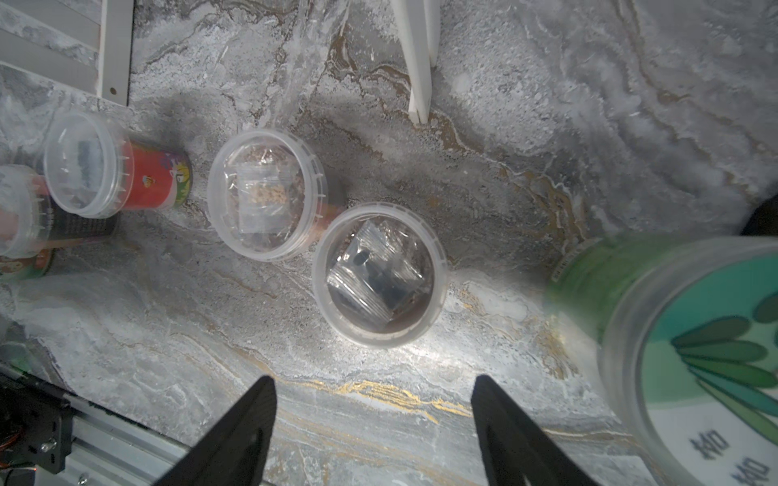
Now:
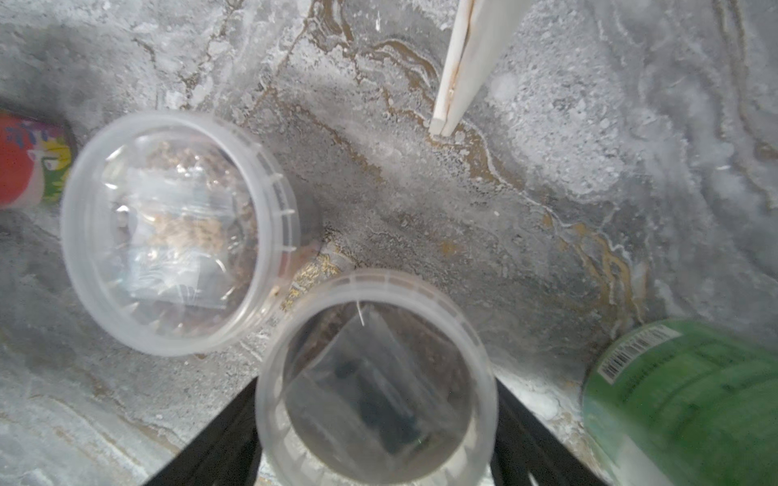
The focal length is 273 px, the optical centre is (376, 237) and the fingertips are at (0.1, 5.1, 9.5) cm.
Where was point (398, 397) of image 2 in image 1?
[392, 273]
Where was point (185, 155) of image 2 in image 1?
[264, 152]
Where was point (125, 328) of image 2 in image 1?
[240, 250]
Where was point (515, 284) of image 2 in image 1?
[484, 222]
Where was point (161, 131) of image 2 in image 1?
[251, 140]
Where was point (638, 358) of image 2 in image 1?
[572, 259]
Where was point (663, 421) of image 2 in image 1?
[574, 288]
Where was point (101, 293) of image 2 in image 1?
[227, 233]
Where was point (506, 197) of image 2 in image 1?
[471, 160]
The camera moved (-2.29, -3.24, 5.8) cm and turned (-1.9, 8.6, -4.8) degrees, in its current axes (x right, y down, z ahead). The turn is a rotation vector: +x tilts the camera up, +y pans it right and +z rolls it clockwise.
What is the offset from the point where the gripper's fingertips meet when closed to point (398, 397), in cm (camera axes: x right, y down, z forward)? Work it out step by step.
Same point in image 1: (392, 273)
Lens distortion: small
Without the rotation = (392, 273) rotated by (1.9, -8.6, 4.8) degrees = (348, 263)
Shift in y = 263 − 397 = -134 px
Pixels from centre = 263 − 237 = 26 px
Depth = (focal length × move down − pixels from centre × move ahead) ÷ shift = (273 × (-3.24) − 26 × 5.8) ÷ (-134) = (-884.52 − 150.8) ÷ (-134) = -1035.32 ÷ (-134) = 7.7 cm
Right of the camera ≈ 0.6 cm
Down from the camera ≈ 4.3 cm
Offset = (right, down, depth) − fingertips = (0.6, 4.3, 7.7) − (0.1, 5.1, 9.5) = (0.5, -0.8, -1.8) cm
Is that point where the fingertips would close? maybe
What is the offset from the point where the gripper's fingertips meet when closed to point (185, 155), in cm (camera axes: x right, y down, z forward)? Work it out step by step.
Same point in image 1: (264, 152)
Lens distortion: small
Without the rotation = (264, 152) rotated by (1.9, -8.6, 4.8) degrees = (220, 123)
Shift in x = 220 − 185 = 35 px
Pixels from centre = 220 − 376 = -156 px
Depth = (focal length × move right − pixels from centre × move ahead) ÷ shift = (273 × (-2.29) − (-156) × 5.8) ÷ 35 = (-625.17 − (-904.8)) ÷ 35 = 279.63 ÷ 35 = 8.0 cm
Right of the camera ≈ -5.6 cm
Down from the camera ≈ -2.2 cm
Offset = (right, down, depth) − fingertips = (-5.6, -2.2, 8.0) − (0.1, 5.1, 9.5) = (-5.7, -7.3, -1.5) cm
Is that point where the fingertips would close? no
